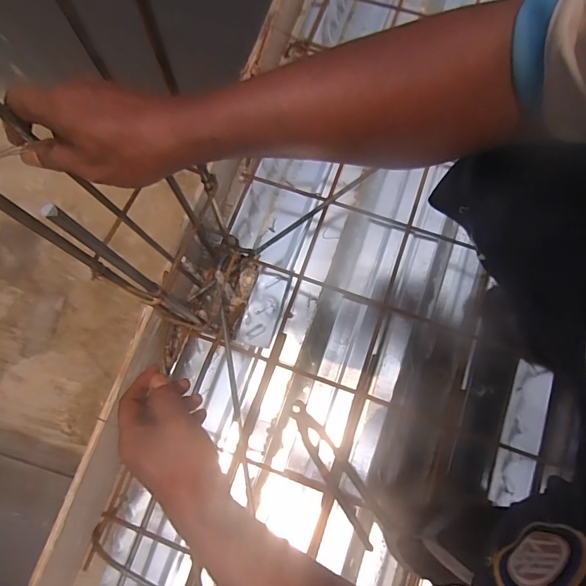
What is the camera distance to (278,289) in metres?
0.768

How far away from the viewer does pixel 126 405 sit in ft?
1.176

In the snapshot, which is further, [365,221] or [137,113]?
[365,221]

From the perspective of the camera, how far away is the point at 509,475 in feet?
2.167

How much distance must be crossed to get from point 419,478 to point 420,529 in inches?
3.07

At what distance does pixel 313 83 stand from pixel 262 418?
0.563 meters

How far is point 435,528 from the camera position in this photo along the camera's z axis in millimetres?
572

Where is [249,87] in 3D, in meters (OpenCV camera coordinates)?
(-0.028, -0.133, 0.269)

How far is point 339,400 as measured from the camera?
669 mm

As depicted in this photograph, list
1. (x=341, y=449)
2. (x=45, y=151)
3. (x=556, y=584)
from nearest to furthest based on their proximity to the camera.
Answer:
(x=556, y=584), (x=45, y=151), (x=341, y=449)

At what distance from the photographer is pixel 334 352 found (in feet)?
2.295

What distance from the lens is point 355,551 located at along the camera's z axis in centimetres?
64.3

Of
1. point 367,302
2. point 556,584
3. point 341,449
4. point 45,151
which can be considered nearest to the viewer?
point 556,584

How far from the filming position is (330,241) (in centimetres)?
77.9

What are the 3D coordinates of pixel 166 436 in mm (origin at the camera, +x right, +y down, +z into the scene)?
(-98, 110, 326)

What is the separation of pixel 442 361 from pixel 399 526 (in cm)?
26.5

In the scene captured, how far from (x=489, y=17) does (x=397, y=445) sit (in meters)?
0.600

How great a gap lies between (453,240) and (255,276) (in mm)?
352

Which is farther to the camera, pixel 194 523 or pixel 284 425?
pixel 284 425

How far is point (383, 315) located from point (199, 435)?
443 millimetres

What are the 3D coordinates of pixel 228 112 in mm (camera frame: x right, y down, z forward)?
(-41, -115, 265)

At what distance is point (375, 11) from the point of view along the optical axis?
0.877 m
